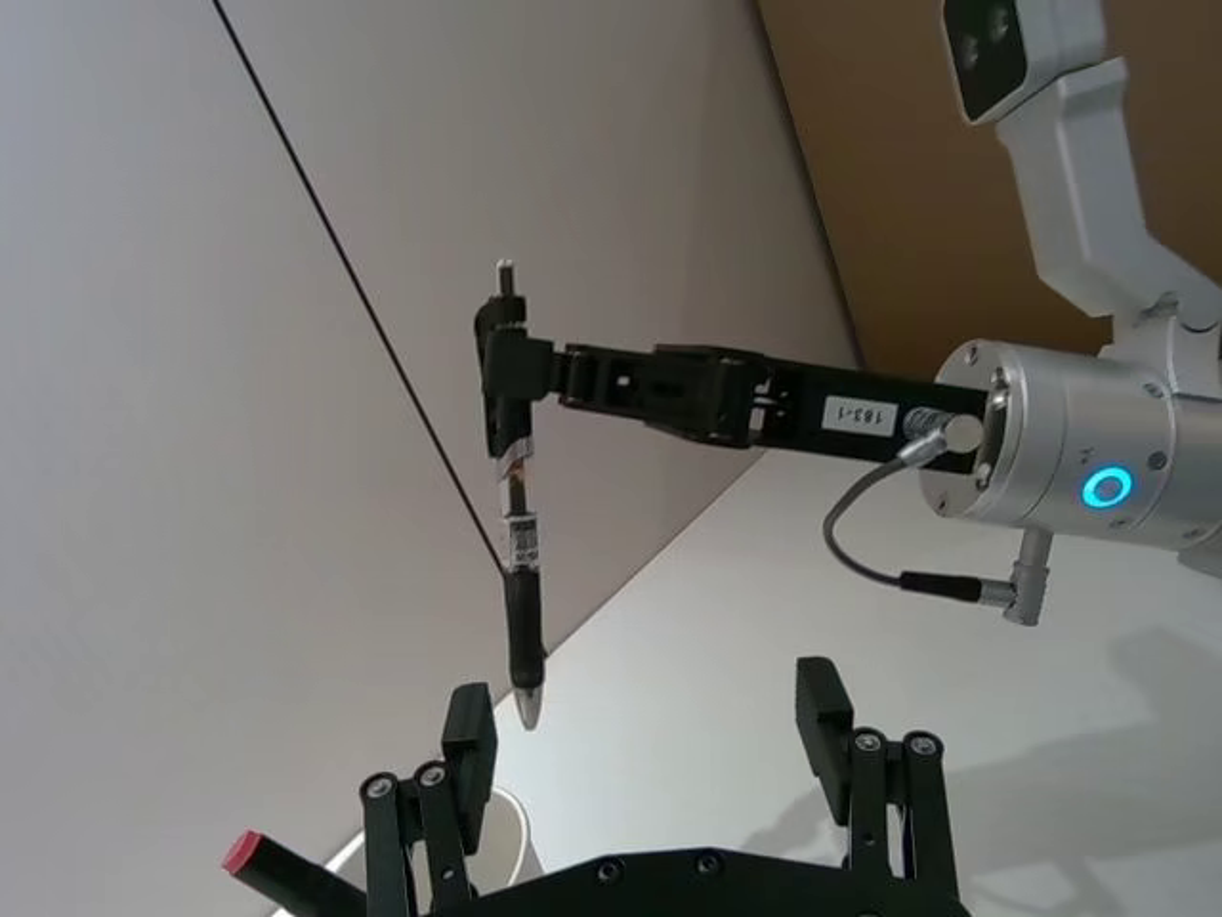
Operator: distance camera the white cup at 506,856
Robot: about 11.5 inches
